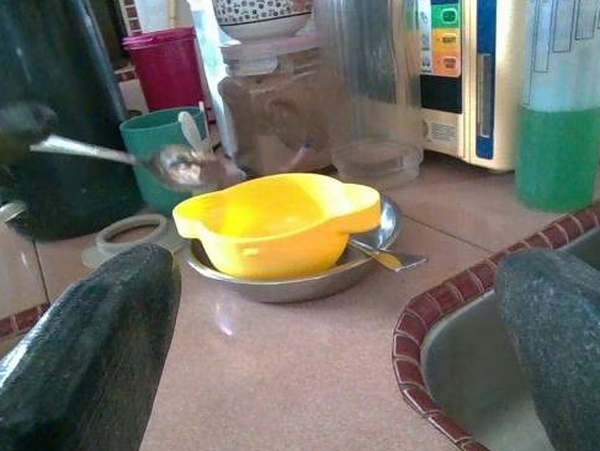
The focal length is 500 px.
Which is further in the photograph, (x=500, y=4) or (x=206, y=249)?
(x=500, y=4)

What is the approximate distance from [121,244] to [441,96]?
0.32m

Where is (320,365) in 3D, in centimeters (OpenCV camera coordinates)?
(1.2, 7.9, 27.5)

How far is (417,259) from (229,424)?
6.24 inches

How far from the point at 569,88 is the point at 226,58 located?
1.058ft

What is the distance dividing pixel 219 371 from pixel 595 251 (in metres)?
0.31

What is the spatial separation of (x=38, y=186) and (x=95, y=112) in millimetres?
89

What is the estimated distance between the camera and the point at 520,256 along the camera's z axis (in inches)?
3.69

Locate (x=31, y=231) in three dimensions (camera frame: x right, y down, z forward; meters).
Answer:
(-0.266, 0.006, 0.486)

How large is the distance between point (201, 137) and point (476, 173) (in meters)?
0.27

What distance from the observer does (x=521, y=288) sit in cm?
8.9

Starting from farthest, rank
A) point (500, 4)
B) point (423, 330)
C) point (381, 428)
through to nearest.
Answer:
point (500, 4) > point (423, 330) > point (381, 428)

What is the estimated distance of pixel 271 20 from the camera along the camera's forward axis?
47.3 centimetres

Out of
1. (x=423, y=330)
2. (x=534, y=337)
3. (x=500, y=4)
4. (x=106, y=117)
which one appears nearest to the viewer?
(x=534, y=337)

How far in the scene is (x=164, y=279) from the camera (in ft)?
0.30

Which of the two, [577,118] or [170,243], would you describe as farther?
[170,243]

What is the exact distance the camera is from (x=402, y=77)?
1.493ft

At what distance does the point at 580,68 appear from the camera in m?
0.35

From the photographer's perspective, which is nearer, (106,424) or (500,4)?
(106,424)

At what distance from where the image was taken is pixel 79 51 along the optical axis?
462 mm

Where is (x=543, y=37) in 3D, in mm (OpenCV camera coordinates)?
(172, -133, 350)

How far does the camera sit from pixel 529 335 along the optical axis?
0.09 metres

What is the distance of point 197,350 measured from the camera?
0.30 meters
